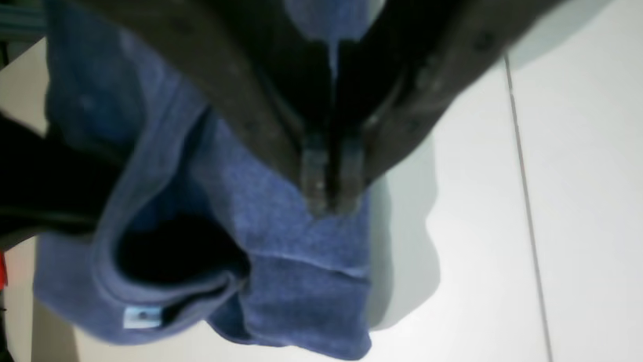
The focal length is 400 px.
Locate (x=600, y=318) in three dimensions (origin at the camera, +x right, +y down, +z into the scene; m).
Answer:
(0.089, 0.043, 0.136)

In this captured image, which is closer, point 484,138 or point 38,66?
point 484,138

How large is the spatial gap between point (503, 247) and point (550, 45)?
0.235ft

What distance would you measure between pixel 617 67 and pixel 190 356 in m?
0.292

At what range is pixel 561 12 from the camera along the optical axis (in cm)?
12.6

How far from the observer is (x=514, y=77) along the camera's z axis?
0.449 ft

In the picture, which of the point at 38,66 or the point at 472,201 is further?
the point at 38,66

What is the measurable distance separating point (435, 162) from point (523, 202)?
0.034 m

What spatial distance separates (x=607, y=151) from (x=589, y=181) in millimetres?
11

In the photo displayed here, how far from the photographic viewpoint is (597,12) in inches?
4.75

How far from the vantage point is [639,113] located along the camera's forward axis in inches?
4.70

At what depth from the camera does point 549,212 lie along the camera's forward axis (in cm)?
13.9

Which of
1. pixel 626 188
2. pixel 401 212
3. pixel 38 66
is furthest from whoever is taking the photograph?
pixel 38 66

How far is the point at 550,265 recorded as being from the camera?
5.58 inches

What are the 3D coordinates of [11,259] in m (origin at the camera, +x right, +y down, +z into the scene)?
(-0.374, 0.092, 0.535)

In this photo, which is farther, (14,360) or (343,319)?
(14,360)

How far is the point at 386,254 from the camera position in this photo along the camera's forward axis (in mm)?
183

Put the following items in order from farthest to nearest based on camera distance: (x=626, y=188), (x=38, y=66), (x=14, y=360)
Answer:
(x=14, y=360)
(x=38, y=66)
(x=626, y=188)

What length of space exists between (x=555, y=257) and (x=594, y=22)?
0.077 metres

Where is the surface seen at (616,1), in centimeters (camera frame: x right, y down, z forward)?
(8.7, -5.3, 11.7)

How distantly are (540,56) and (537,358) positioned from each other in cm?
10.4

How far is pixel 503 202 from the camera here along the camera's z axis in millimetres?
147

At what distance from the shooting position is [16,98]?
427 millimetres
